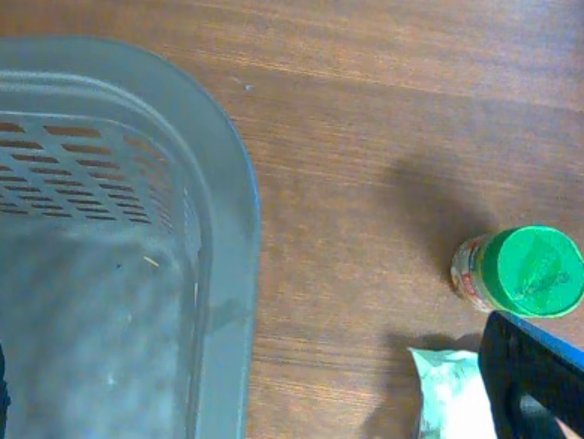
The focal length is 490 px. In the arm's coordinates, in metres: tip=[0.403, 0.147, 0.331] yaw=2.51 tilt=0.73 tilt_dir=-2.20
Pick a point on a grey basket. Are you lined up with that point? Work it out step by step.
Grey basket: at (11, 182)
Spot straight below the gripper: (241, 328)
Error right in the picture ≈ -0.152 m
Error up in the picture ≈ 0.083 m
Picture right, in the arm's axes = (cos(yaw), sin(yaw)) = (cos(2.51), sin(2.51)) = (-0.807, 0.590)
Picture up, in the arm's axes = (-sin(yaw), cos(yaw)) = (-0.590, -0.807)
Move = error right × picture right + error up × picture up = -0.152 × (-0.807, 0.590) + 0.083 × (-0.590, -0.807) = (0.074, -0.157) m
Goal = tip + move = (0.403, 0.147) + (0.074, -0.157) = (0.477, -0.010) m
Distance to move = √(0.074² + (-0.157)²) = 0.174 m
Lined up (within 0.02 m)? 0.174 ≥ 0.02, so no
